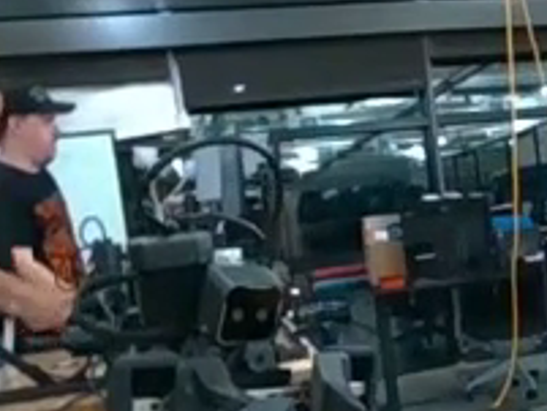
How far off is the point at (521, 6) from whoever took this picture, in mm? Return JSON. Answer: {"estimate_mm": 5085}
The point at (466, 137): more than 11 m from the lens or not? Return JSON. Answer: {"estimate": false}
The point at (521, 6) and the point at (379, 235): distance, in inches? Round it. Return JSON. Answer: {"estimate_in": 61}
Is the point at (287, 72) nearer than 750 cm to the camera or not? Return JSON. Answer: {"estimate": true}
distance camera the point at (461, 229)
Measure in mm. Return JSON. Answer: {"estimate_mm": 4895}
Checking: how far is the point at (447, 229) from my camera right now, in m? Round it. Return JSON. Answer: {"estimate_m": 4.90}
